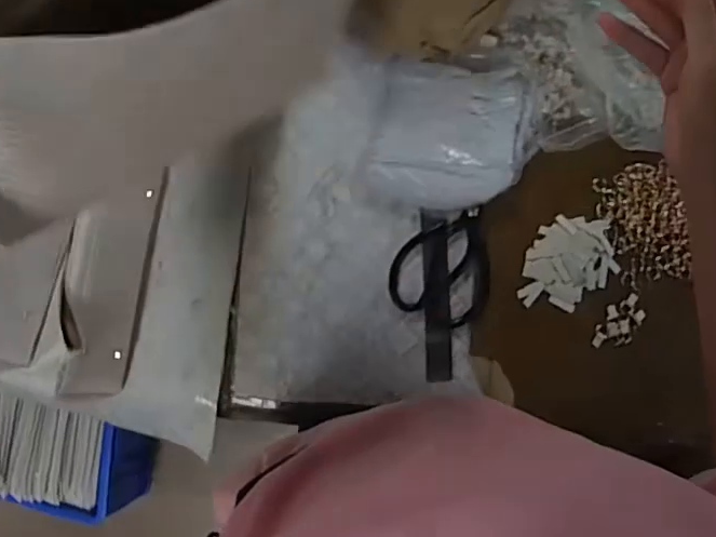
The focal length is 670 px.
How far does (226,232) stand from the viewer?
0.733 m

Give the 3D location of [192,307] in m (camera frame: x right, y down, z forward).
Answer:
(-0.182, 0.045, 0.722)

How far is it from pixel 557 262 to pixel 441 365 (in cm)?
16.3

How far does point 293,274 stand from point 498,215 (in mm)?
231

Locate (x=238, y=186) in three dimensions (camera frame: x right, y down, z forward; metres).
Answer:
(-0.134, -0.091, 0.734)

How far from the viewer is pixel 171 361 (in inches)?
28.18

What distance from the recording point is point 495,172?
2.231ft

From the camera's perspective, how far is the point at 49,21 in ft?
1.160

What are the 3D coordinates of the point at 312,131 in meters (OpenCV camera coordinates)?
(-0.051, -0.155, 0.741)

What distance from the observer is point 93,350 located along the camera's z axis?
65.8 centimetres

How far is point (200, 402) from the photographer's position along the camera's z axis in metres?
0.720

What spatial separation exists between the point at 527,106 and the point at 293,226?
0.290 meters

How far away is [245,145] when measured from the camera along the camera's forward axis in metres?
0.738

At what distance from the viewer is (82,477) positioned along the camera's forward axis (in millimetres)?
1230

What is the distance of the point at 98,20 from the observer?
38.6 cm
